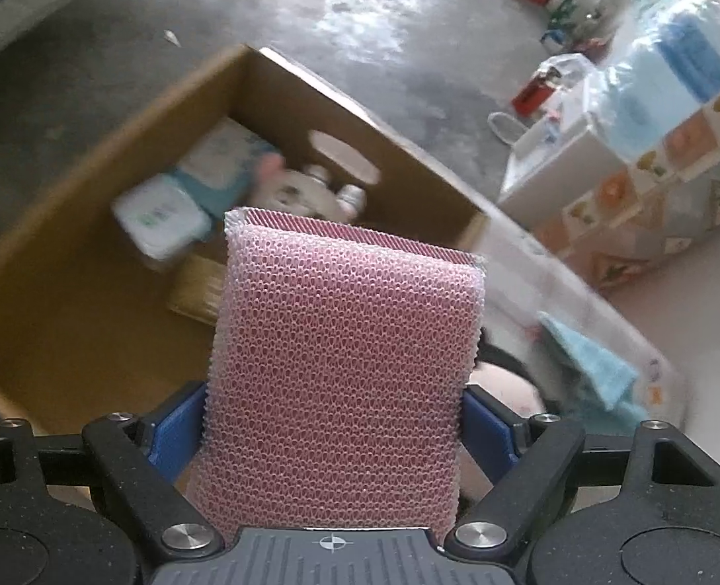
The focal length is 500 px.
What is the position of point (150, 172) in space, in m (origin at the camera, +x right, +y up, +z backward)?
(-0.181, 0.104, -0.396)

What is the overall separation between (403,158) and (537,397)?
23.8cm

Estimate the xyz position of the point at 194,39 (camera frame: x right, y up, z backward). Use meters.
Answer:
(-0.388, 0.598, -1.021)

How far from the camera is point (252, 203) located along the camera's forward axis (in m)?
0.421

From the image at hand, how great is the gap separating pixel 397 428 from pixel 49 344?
1.134 ft

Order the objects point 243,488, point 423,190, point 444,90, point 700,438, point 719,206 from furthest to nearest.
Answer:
point 444,90
point 719,206
point 700,438
point 423,190
point 243,488

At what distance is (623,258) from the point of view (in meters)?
0.819

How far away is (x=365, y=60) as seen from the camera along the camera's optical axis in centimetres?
122.5

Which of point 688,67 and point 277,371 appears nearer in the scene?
point 277,371

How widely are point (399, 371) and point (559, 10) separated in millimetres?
2271

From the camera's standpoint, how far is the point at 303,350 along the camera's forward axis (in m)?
0.115

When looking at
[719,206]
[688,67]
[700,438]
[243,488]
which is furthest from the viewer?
[688,67]

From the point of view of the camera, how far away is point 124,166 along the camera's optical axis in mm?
348

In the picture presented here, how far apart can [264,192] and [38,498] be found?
378 mm

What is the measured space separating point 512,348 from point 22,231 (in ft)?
1.552

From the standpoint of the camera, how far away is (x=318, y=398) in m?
0.114

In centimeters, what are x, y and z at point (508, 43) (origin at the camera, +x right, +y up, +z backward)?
(54.8, 89.3, -157.9)

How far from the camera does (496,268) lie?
0.552m

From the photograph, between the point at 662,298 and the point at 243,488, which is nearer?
the point at 243,488

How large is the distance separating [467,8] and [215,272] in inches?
64.12

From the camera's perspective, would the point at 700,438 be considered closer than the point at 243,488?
No

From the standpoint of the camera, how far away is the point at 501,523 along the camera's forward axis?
6.5cm

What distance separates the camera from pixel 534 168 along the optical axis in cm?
108.3
